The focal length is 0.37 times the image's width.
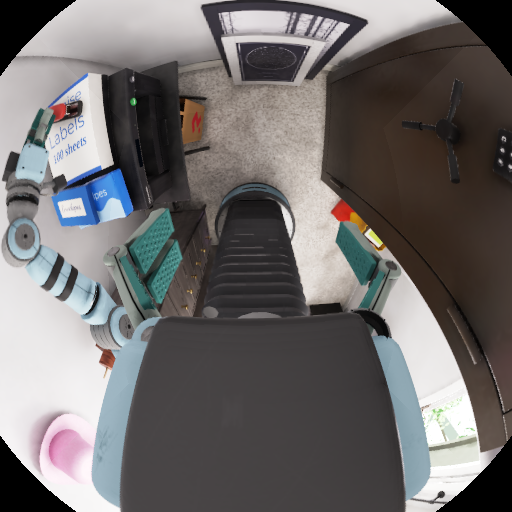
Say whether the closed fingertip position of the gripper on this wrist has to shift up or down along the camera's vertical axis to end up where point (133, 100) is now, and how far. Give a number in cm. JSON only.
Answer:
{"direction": "up", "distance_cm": 32.3}

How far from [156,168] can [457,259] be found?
0.78m

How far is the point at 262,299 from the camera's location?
47.3 cm

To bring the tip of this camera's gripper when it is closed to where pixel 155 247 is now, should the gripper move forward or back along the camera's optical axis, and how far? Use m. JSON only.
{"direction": "back", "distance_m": 0.029}

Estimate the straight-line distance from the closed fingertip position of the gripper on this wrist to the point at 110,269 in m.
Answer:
0.10

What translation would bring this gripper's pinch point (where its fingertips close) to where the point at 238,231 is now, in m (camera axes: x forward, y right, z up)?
(0.616, -0.071, 0.081)

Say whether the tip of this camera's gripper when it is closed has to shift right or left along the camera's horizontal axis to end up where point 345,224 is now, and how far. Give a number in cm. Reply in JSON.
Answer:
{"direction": "right", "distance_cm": 6.2}

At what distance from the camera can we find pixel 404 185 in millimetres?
408

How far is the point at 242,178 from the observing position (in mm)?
1170

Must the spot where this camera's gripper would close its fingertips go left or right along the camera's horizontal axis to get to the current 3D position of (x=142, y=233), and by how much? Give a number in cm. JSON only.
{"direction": "left", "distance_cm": 6.4}

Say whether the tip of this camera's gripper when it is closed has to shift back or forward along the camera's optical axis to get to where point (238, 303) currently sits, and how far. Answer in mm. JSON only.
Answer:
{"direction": "forward", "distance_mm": 338}

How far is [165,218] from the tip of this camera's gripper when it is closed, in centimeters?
6.4

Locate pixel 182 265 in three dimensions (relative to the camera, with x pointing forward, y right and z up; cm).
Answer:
(79.9, -32.9, -4.2)

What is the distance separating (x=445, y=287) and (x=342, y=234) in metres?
0.43

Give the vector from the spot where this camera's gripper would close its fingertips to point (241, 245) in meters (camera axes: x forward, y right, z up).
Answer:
(0.544, -0.053, 0.021)

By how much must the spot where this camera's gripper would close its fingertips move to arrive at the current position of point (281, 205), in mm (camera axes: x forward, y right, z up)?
(909, 145, 270)

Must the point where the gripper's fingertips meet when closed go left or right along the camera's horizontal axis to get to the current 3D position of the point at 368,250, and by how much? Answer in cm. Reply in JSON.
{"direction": "right", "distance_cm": 6.5}

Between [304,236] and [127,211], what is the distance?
129.6 cm

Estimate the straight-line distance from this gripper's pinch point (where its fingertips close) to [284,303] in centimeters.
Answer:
37.1

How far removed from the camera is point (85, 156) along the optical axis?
24.0cm
